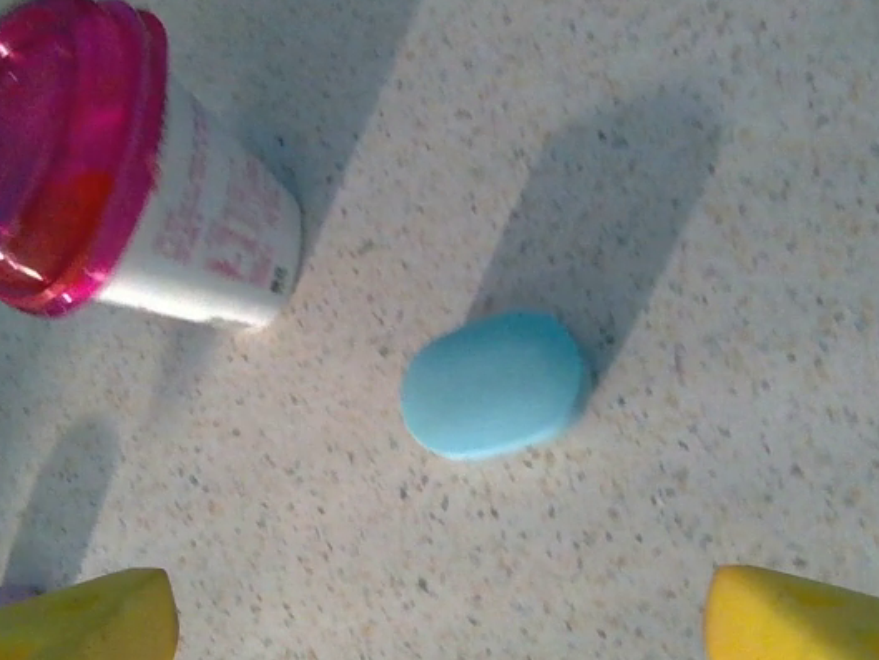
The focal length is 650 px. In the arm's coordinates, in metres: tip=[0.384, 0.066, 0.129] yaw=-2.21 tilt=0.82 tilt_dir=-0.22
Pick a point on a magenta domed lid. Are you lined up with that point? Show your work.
Magenta domed lid: pixel (103, 163)
Going straight down, the gripper lands at: (597, 569)
Error right in the image: about -0.102 m
Error up in the image: about 0.107 m
Image right, in the arm's axes = (cos(yaw), sin(yaw)) = (cos(-2.21), sin(-2.21)) = (-0.597, -0.803)
Image up, in the arm's axes = (-sin(yaw), cos(yaw)) = (0.803, -0.597)
Move = error right * image right + error up * image up = -0.102 * (-0.597, -0.803) + 0.107 * (0.803, -0.597) = (0.147, 0.018) m
Target = tip + move = (0.384, 0.066) + (0.147, 0.018) = (0.531, 0.084) m
Length of the move = sqrt(0.147^2 + 0.018^2) = 0.148 m
Lined up (within 0.02 m)? 0.148 >= 0.02, so no
